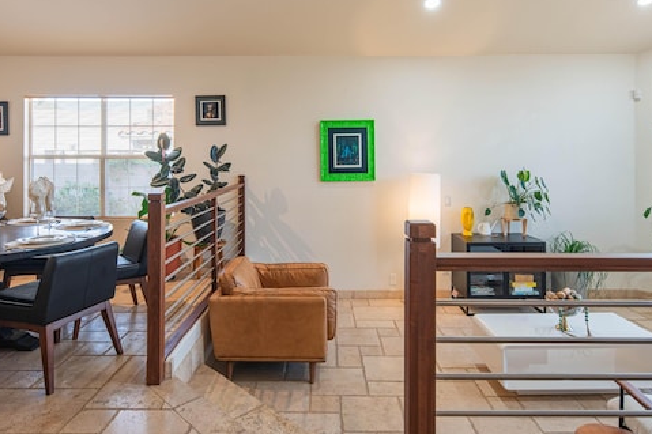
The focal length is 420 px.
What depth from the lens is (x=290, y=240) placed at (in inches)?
200

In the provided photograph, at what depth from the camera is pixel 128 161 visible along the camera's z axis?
16.5 feet

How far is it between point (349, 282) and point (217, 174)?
203 centimetres

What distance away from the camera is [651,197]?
16.5 ft

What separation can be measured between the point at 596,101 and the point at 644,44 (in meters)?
0.74

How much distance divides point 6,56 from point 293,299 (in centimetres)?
468

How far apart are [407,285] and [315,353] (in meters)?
2.06

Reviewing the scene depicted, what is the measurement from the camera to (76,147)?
16.4 feet

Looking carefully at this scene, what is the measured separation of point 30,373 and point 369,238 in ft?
11.6

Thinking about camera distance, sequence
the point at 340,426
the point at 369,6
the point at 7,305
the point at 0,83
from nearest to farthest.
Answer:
the point at 7,305, the point at 340,426, the point at 369,6, the point at 0,83

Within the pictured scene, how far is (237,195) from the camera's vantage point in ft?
16.1

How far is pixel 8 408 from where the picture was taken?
2.14 meters

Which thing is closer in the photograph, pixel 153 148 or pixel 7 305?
pixel 7 305

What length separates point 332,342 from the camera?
398 centimetres

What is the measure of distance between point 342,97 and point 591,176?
3.16 metres

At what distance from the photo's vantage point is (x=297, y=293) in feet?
10.7

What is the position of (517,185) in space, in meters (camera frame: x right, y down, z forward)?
(2.30, -0.39, 5.08)

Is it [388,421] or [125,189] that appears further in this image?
[125,189]

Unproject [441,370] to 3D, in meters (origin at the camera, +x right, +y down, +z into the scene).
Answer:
(0.95, 1.26, 3.55)

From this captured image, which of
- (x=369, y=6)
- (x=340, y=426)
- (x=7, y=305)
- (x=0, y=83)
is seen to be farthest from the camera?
(x=0, y=83)

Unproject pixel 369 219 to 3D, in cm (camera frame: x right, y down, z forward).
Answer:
(52, 2, 507)

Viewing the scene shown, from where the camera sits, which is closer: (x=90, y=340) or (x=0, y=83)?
(x=90, y=340)

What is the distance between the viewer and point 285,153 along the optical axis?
5.00m
